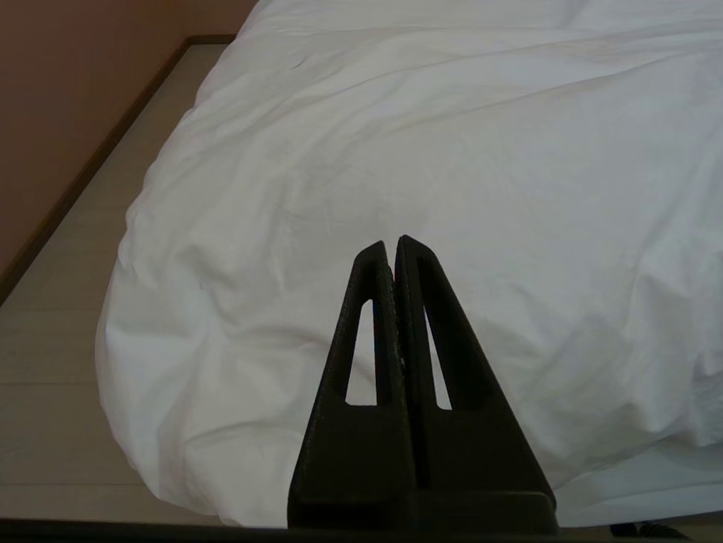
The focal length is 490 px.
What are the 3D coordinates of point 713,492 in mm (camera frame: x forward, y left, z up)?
(459, -329, -206)

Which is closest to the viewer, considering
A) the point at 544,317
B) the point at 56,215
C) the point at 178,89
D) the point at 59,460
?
the point at 544,317

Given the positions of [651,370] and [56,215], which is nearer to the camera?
[651,370]

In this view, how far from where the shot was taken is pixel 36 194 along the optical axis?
119.8 cm

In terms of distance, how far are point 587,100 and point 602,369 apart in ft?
0.612

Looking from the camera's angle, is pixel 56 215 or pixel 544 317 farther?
pixel 56 215

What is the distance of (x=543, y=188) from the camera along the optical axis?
1.014ft

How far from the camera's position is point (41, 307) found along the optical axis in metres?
1.064

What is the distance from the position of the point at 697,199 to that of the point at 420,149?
0.176 meters

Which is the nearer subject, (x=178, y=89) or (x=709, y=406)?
(x=709, y=406)

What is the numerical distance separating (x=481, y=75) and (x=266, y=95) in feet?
0.617

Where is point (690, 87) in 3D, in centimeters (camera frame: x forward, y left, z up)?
(35.1, -23.2, 13.0)

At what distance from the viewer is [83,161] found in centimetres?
138.3

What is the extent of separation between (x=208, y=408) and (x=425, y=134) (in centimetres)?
23.1

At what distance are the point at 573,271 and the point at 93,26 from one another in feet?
5.391

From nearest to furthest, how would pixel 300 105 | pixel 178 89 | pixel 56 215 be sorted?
pixel 300 105 → pixel 56 215 → pixel 178 89

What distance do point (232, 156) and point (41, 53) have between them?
1.204m

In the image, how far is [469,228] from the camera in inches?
11.80

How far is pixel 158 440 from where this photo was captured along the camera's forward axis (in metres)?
0.317

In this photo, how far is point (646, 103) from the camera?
0.342 metres

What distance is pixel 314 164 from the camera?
1.150 feet

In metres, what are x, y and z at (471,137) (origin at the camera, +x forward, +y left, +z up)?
(0.334, -0.074, 0.090)

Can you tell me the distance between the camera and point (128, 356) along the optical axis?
33.9 cm
